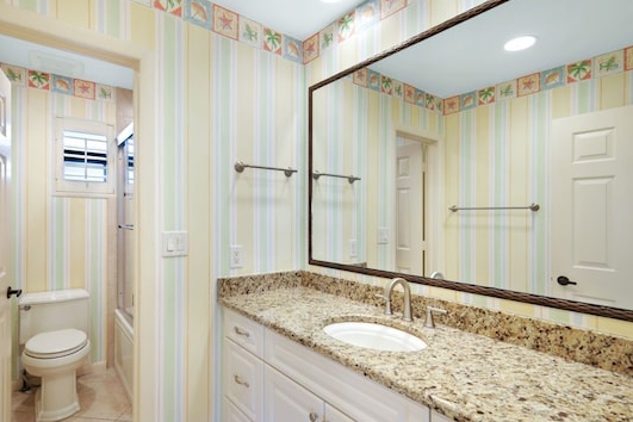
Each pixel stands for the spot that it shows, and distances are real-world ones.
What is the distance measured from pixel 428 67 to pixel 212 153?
1.07m

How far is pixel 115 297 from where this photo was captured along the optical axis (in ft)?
9.02

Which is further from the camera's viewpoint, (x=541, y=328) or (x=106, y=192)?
(x=106, y=192)

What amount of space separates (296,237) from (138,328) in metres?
0.94

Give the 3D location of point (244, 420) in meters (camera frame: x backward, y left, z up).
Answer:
(-1.51, 0.33, -0.95)

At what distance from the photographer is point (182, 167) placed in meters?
1.60

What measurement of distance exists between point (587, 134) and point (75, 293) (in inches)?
124

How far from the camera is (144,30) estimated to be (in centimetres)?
152

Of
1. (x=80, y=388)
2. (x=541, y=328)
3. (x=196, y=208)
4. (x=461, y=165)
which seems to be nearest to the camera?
(x=541, y=328)

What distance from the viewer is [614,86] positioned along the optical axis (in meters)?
1.03

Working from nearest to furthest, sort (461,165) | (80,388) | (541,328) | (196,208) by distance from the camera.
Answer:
1. (541,328)
2. (461,165)
3. (196,208)
4. (80,388)

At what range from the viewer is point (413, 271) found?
1534 millimetres

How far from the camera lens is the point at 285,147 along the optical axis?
1.99 metres

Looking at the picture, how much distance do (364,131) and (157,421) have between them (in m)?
1.71

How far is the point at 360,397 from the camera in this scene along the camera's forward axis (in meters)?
1.00

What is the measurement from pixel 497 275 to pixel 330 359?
0.67m

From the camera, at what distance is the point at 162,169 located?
1.54 m

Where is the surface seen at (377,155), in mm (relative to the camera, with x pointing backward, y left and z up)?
(-1741, -298, 275)

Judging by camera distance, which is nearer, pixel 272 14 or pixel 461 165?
pixel 461 165

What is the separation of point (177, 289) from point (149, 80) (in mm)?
967

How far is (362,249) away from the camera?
178cm

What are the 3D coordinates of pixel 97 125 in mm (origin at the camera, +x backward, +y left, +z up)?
(-2747, 1829, 707)
